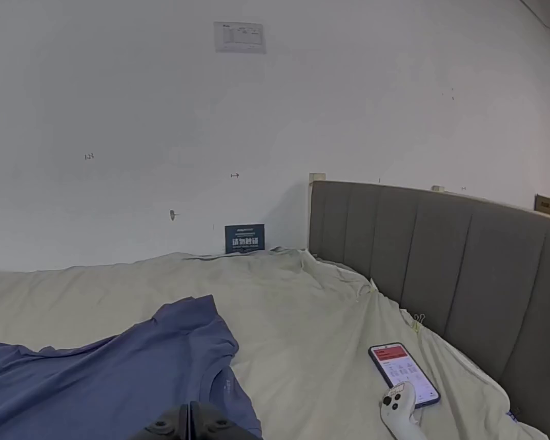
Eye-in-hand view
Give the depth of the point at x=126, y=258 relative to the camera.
1126mm.
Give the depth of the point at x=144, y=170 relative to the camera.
1113mm.
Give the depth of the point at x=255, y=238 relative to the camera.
1296mm.
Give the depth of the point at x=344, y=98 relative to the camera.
1344mm.
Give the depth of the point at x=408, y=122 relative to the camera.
1475mm.
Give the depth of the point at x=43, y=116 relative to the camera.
939mm.
